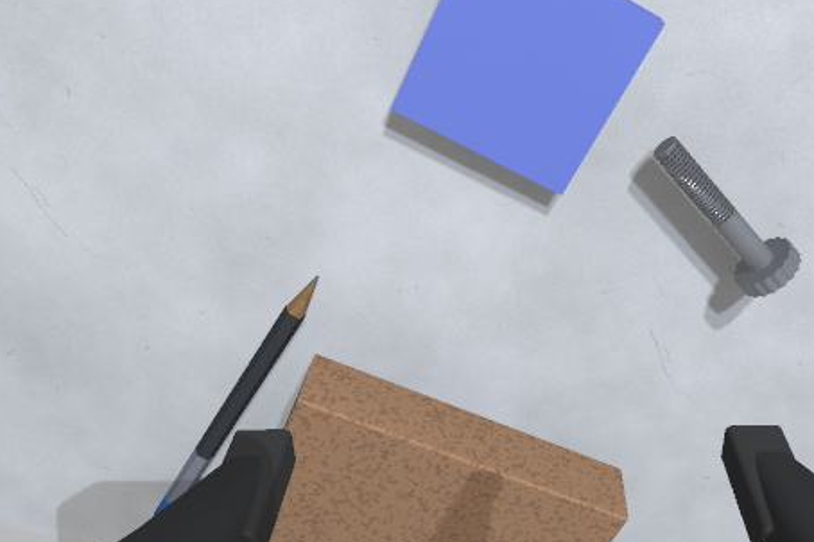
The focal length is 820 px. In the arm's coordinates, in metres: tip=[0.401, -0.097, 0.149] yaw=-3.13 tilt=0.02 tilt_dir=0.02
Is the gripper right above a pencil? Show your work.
Pencil: at (241, 393)
Spot straight below the gripper: (513, 171)
Gap right in the image ≈ -0.091 m
Gap up in the image ≈ -0.075 m
Image right, in the arm's axes = (cos(yaw), sin(yaw)) = (cos(-3.13), sin(-3.13)) = (-1.000, -0.012)
Image up, in the arm's axes = (-sin(yaw), cos(yaw)) = (0.012, -1.000)
Move = gap right × image right + gap up × image up = -0.091 × (-1.000, -0.012) + (-0.075) × (0.012, -1.000) = (0.090, 0.076) m
Target = tip + move = (0.401, -0.097) + (0.090, 0.076) = (0.491, -0.021) m
Length of the move = √(0.090² + 0.076²) = 0.118 m
Lined up (within 0.02 m)? 0.118 ≥ 0.02, so no
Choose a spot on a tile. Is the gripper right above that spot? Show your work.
Tile: at (524, 58)
Spot straight below the gripper: (513, 171)
Gap right in the image ≈ 0.002 m
Gap up in the image ≈ 0.034 m
Image right, in the arm's axes = (cos(yaw), sin(yaw)) = (cos(-3.13), sin(-3.13)) = (-1.000, -0.012)
Image up, in the arm's axes = (-sin(yaw), cos(yaw)) = (0.012, -1.000)
Move = gap right × image right + gap up × image up = 0.002 × (-1.000, -0.012) + 0.034 × (0.012, -1.000) = (-0.002, -0.034) m
Target = tip + move = (0.401, -0.097) + (-0.002, -0.034) = (0.399, -0.131) m
Length of the move = √((-0.002)² + (-0.034)²) = 0.034 m
Lined up (within 0.02 m)? 0.034 ≥ 0.02, so no
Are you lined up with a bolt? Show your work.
Bolt: at (757, 255)
Spot straight below the gripper: (513, 171)
Gap right in the image ≈ 0.070 m
Gap up in the image ≈ -0.020 m
Image right, in the arm's axes = (cos(yaw), sin(yaw)) = (cos(-3.13), sin(-3.13)) = (-1.000, -0.012)
Image up, in the arm's axes = (-sin(yaw), cos(yaw)) = (0.012, -1.000)
Move = gap right × image right + gap up × image up = 0.070 × (-1.000, -0.012) + (-0.020) × (0.012, -1.000) = (-0.070, 0.019) m
Target = tip + move = (0.401, -0.097) + (-0.070, 0.019) = (0.331, -0.078) m
Length of the move = √((-0.070)² + 0.019²) = 0.073 m
Lined up (within 0.02 m)? 0.073 ≥ 0.02, so no
